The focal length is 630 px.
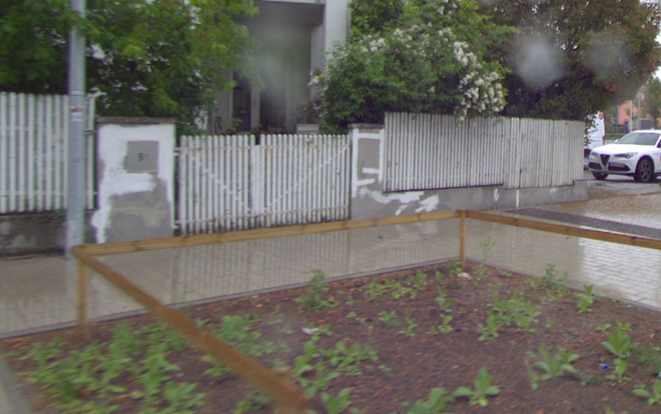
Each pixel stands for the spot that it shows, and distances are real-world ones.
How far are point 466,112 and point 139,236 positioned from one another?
5.17m

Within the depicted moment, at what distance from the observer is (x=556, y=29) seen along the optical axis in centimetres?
1360

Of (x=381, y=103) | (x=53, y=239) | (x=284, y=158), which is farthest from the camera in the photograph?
(x=381, y=103)

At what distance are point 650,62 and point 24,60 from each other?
969 cm

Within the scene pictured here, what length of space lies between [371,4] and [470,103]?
119 inches

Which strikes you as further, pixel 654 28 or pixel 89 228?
pixel 654 28

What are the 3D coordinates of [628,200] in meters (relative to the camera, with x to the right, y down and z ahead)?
(6.07, -0.09, 12.19)

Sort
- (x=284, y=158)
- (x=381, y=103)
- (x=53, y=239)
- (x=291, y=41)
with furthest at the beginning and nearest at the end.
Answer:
1. (x=291, y=41)
2. (x=381, y=103)
3. (x=284, y=158)
4. (x=53, y=239)

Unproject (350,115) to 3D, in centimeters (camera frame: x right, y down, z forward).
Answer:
(32, -134, 970)

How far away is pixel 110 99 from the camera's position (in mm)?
8384

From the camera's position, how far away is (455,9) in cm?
1068

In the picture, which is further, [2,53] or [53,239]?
[2,53]

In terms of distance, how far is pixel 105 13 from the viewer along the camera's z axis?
26.2 feet

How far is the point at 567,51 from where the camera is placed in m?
11.3

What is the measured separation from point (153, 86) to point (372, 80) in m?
2.81

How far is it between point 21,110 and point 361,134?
4193 millimetres

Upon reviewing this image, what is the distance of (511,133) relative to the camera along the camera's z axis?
11.2m

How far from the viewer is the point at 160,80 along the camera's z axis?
8179 millimetres

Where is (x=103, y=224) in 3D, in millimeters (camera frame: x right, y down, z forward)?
(-2438, 162, 7481)

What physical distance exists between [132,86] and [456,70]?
4.75m

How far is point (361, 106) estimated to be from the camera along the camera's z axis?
9.70 meters

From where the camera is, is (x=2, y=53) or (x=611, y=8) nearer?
(x=2, y=53)

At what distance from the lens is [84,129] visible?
288 inches
